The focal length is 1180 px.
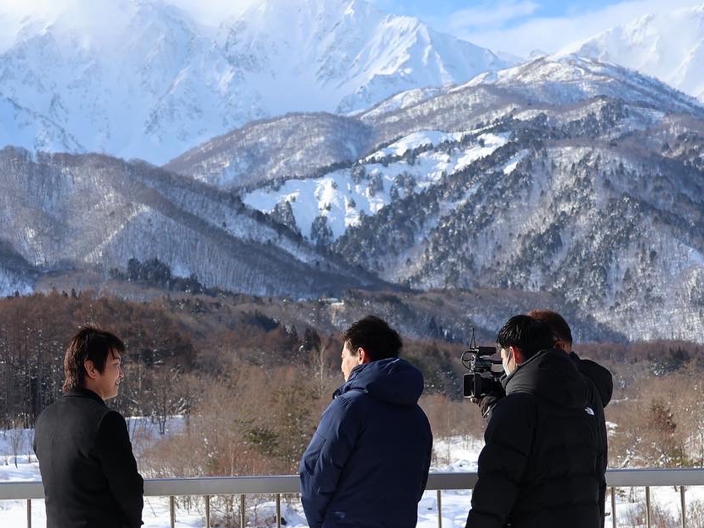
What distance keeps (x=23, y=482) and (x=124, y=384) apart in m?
65.0

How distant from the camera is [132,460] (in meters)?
4.91

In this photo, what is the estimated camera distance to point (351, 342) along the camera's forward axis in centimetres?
543

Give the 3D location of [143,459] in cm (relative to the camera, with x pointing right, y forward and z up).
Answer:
(-818, 4588, -767)

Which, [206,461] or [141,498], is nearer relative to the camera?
[141,498]

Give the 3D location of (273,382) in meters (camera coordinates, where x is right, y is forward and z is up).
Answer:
(-3.90, 58.38, -5.89)

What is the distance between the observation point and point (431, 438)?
5.14m

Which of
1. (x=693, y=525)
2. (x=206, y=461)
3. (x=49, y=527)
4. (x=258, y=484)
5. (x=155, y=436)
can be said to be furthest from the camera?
(x=155, y=436)

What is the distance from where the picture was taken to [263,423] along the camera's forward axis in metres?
44.2

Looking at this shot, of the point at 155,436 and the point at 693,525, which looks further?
the point at 155,436

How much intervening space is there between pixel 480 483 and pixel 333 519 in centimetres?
69

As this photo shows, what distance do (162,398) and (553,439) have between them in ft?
215

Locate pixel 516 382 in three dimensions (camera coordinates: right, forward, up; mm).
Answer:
(696, 5026, -504)

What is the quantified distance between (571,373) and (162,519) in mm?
27873

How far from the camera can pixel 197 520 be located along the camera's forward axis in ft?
107

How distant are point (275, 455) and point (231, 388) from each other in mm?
19724

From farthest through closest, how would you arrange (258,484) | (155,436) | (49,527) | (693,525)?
(155,436), (693,525), (258,484), (49,527)

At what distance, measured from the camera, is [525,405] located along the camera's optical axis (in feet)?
16.3

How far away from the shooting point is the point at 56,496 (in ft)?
16.1

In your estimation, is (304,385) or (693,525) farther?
(304,385)

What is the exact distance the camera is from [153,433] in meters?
59.3

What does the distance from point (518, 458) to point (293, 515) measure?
32.3 metres

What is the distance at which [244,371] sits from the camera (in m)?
69.7
